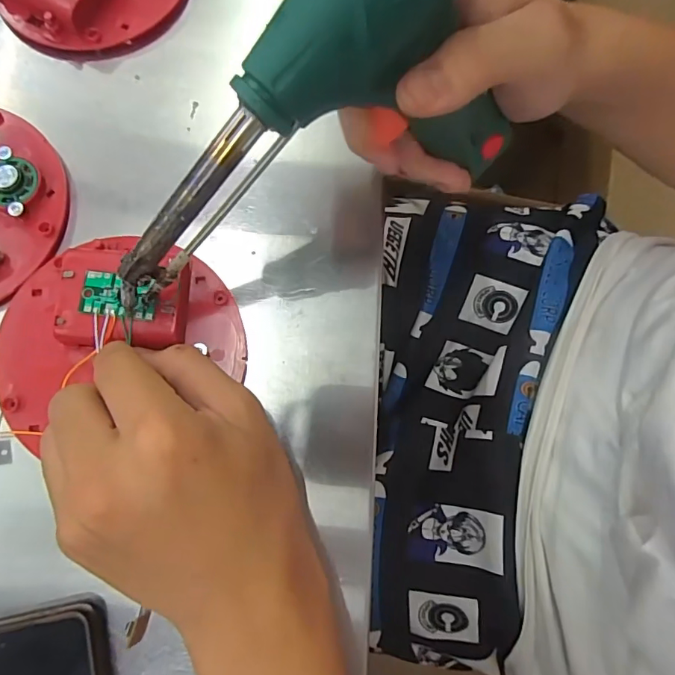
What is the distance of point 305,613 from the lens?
0.579 feet

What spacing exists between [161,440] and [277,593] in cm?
7.5

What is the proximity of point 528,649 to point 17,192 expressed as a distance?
1.432ft

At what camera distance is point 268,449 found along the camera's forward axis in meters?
0.187

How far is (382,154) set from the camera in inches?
8.86

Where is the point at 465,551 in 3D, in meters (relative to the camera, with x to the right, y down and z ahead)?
(0.089, 0.153, 0.346)

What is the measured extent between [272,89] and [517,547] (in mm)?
323

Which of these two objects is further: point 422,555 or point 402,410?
point 402,410

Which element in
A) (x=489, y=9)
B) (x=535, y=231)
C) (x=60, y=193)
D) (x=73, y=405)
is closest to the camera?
(x=73, y=405)

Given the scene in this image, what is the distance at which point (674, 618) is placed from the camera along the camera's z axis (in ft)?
0.818

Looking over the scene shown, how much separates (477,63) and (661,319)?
0.714ft

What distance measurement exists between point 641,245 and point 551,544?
0.254 m

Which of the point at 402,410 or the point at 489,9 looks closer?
the point at 489,9

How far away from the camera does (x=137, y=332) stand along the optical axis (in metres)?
0.217

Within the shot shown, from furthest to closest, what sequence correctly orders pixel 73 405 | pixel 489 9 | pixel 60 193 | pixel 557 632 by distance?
1. pixel 557 632
2. pixel 60 193
3. pixel 489 9
4. pixel 73 405

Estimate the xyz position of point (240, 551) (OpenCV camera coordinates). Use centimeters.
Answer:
(-3.5, 7.6, 16.2)

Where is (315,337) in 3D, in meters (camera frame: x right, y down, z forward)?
(-0.027, 0.001, 0.520)

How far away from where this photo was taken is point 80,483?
143mm

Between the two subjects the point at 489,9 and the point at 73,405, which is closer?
the point at 73,405

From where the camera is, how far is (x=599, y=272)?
38.8 cm

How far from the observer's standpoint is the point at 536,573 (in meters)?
0.333

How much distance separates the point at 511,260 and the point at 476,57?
9.00 inches

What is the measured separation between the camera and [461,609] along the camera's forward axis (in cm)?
33.6
